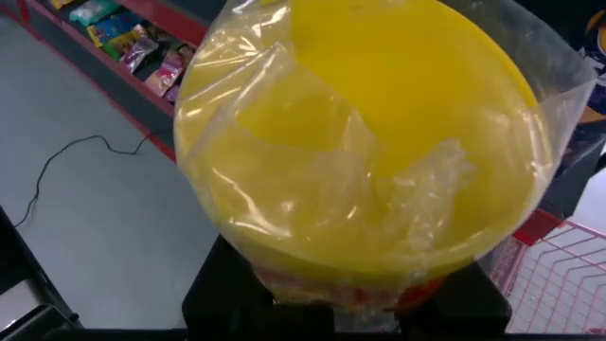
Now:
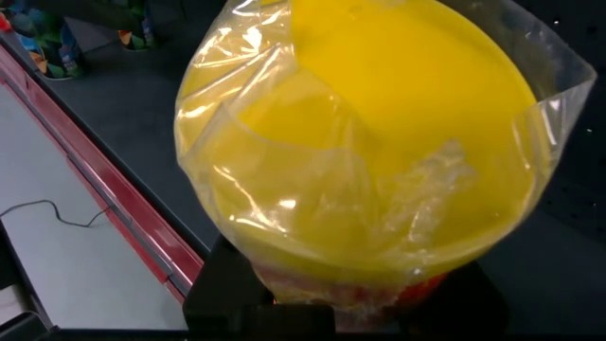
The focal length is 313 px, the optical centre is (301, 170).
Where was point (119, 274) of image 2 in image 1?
[168, 187]
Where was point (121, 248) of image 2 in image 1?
[166, 167]
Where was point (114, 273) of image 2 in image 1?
[163, 186]
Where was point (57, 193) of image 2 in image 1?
[104, 129]
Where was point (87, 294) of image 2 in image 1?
[144, 203]
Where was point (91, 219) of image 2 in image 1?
[137, 146]
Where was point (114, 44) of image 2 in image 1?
out of view
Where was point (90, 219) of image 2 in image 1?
[136, 146]
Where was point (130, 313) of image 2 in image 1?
[181, 215]
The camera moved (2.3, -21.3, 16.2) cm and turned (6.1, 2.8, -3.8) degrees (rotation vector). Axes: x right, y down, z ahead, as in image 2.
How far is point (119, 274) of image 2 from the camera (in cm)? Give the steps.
Same point in image 1: (168, 187)
Lens distortion: small
With the camera's turn undone = (168, 187) rotated by (-6.1, -2.8, 3.8) degrees = (146, 212)
Disparity in y = 212 - 274 = -62 px
Pixels from centre = 212 - 170 = 42 px
Depth = (focal length * move down - pixels from centre * move ahead) / disparity = (313 * (-21.3) - 42 * 16.2) / (-62) = (-6666.9 - 680.4) / (-62) = -7347.3 / (-62) = 118.5 cm
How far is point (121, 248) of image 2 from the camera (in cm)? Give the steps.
Same point in image 1: (166, 167)
Lens distortion: small
With the camera's turn undone = (166, 167) rotated by (-6.1, -2.8, 3.8) degrees = (146, 191)
Disparity in y = 191 - 248 = -57 px
Pixels from centre = 191 - 170 = 21 px
Depth = (focal length * move down - pixels from centre * move ahead) / disparity = (313 * (-21.3) - 21 * 16.2) / (-57) = (-6666.9 - 340.2) / (-57) = -7007.1 / (-57) = 122.9 cm
